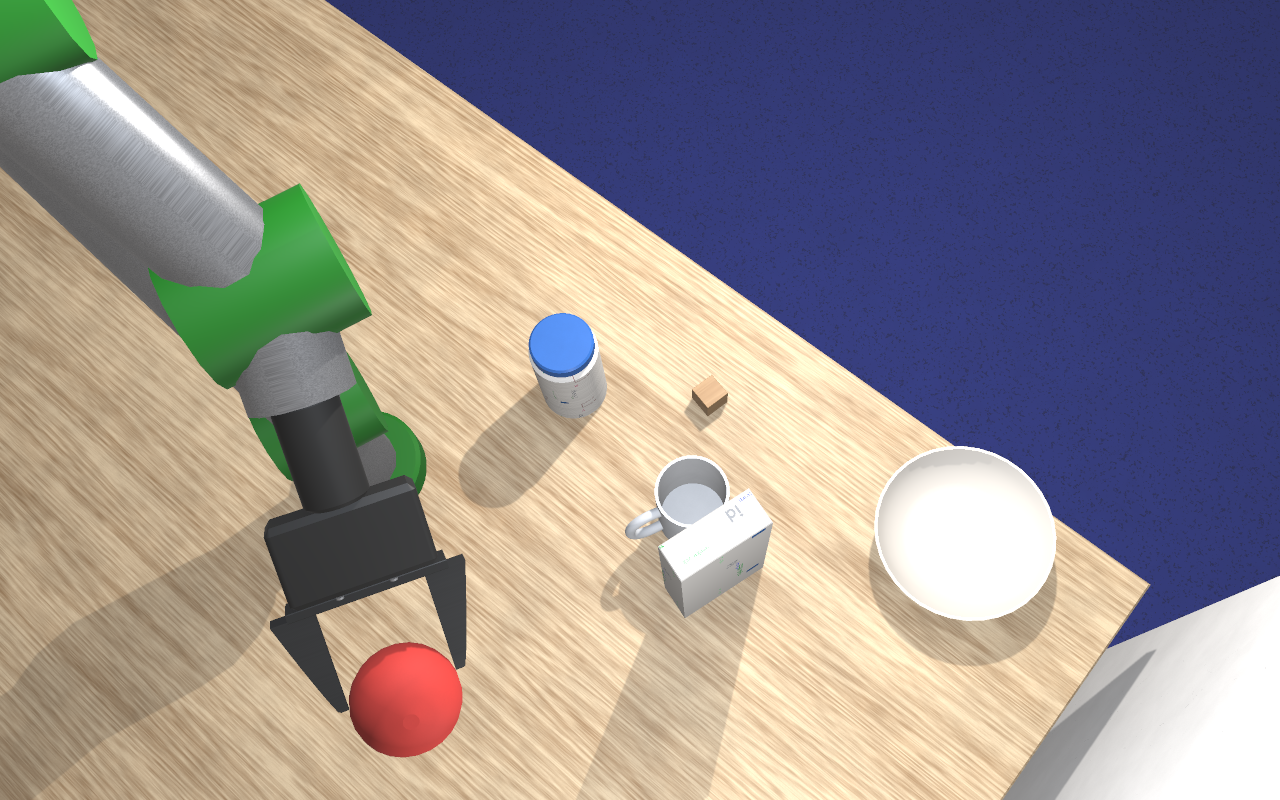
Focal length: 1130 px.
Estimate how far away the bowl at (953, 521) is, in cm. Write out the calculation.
Actual size: about 17.1 cm
Opposite edges: (900, 468), (1030, 598)
Size in the image = sqrt((1030 - 900)^2 + (598 - 468)^2) = 184 px
Depth = focal length * actual size / size in the image = 1130 * 17.1 / 184 = 105.0 cm
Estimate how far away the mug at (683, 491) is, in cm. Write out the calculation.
Actual size: about 10.9 cm
Opposite edges: (625, 529), (720, 468)
Size in the image = sqrt((720 - 625)^2 + (529 - 468)^2) = 113 px
Depth = focal length * actual size / size in the image = 1130 * 10.9 / 113 = 109.0 cm
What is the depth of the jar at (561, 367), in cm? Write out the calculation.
Actual size: about 6.4 cm
Opposite edges: (536, 376), (600, 355)
Size in the image = sqrt((600 - 536)^2 + (376 - 355)^2) = 67 px
Depth = focal length * actual size / size in the image = 1130 * 6.4 / 67 = 107.9 cm
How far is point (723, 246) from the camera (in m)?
2.120
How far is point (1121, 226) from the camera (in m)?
2.090
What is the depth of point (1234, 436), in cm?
194.0
